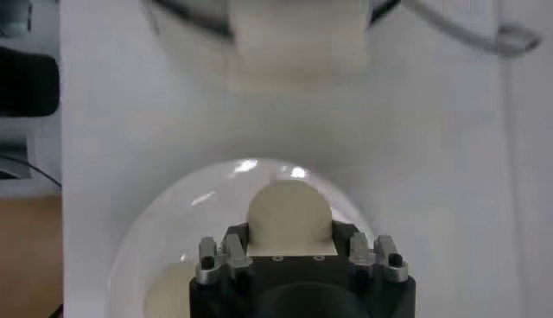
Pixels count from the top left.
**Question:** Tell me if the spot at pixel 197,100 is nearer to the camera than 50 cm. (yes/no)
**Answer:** yes

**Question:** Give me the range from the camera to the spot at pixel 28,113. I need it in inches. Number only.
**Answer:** 29.5

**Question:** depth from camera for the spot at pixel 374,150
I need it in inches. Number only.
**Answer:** 14.8

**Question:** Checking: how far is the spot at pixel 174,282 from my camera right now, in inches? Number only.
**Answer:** 12.7

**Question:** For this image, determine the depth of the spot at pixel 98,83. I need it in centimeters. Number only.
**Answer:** 33.2

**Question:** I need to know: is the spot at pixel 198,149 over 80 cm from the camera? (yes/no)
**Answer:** no

